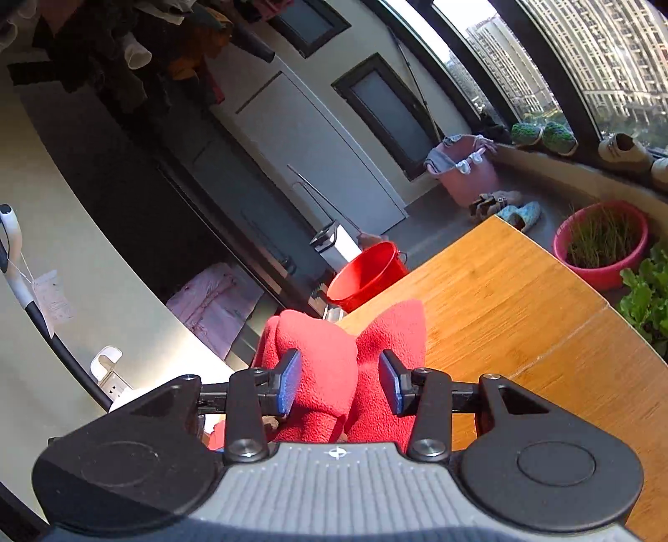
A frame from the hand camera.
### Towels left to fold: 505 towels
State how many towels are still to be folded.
505 towels

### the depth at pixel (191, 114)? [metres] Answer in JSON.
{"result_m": 2.00}

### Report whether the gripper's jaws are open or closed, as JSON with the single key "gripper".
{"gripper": "open"}

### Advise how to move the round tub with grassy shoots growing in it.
keep it upright and support the base

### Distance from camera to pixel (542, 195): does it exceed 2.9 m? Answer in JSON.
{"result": false}

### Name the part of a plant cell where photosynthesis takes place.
the chloroplast

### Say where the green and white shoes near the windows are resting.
on the window ledge

